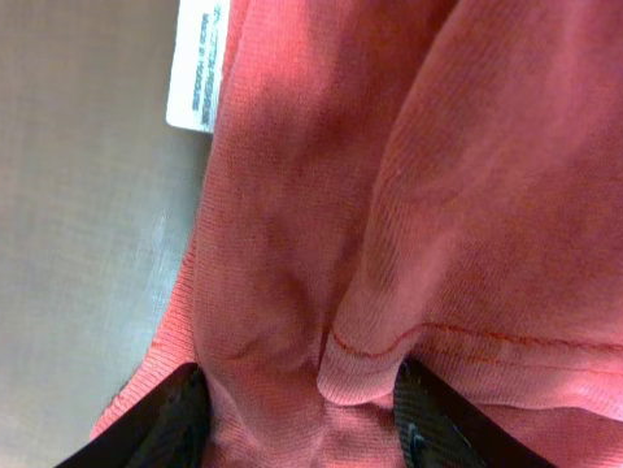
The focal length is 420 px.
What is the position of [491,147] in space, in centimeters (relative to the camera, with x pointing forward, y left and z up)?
(7.5, -3.2, 1.5)

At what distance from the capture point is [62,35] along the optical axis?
8.0 centimetres

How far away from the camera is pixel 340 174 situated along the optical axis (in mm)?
81

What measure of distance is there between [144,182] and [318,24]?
0.047 metres

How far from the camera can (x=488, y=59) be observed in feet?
0.225

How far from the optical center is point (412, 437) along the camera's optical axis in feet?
0.278

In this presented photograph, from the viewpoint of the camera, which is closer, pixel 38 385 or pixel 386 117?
pixel 386 117

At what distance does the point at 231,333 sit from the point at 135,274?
2.6 cm

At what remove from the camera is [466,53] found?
68mm

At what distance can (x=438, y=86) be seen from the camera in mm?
70

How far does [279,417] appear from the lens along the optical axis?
0.296ft

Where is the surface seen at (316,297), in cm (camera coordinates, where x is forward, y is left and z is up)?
(8.7, -0.1, -1.3)

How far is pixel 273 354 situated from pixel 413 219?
4.0cm

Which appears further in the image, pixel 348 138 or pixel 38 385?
pixel 38 385

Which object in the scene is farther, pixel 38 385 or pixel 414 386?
pixel 38 385

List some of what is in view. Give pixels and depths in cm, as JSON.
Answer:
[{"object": "white neck tag", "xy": [196, 65], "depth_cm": 8.0}]

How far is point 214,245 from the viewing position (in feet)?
0.271
